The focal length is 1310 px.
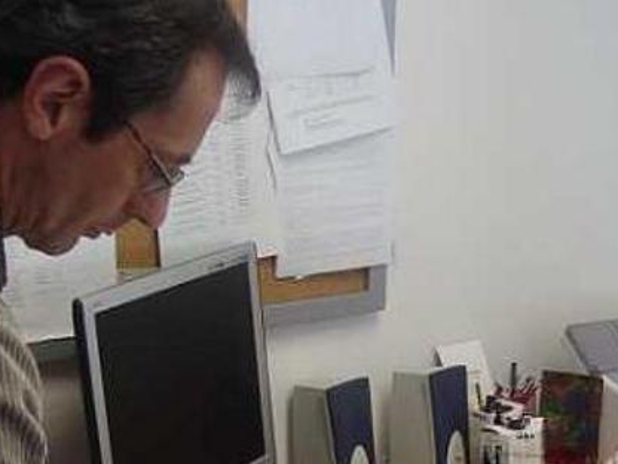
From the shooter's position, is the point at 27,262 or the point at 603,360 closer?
the point at 27,262

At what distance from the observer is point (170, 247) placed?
2045 millimetres

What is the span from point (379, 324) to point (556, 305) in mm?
428

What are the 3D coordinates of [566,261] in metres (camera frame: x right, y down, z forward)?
(0.51, 0.06, 2.59)

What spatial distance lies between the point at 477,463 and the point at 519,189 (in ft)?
1.77

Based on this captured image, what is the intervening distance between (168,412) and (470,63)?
0.89 metres

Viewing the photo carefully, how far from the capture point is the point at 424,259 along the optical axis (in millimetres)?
2392

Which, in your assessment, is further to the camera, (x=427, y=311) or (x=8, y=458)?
(x=427, y=311)

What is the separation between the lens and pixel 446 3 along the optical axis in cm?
233

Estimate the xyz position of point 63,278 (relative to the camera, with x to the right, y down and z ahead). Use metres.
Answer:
(-0.37, 0.07, 1.94)

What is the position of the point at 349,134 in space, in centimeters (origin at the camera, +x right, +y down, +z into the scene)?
(7, -17, 223)

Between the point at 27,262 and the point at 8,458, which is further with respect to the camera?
the point at 27,262

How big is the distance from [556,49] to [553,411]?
2.23 ft

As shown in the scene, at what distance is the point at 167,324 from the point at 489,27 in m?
0.88

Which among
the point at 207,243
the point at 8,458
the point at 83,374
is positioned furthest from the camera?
the point at 207,243

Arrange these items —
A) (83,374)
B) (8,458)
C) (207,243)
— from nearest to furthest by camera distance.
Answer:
(8,458) → (83,374) → (207,243)

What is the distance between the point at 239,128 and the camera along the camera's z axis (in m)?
2.10

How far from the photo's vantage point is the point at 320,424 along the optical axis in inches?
86.1

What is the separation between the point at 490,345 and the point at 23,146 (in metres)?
1.68

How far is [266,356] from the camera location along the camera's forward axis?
7.03 feet

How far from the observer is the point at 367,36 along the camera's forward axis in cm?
222

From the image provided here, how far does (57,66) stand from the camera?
0.92m

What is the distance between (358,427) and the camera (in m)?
2.24
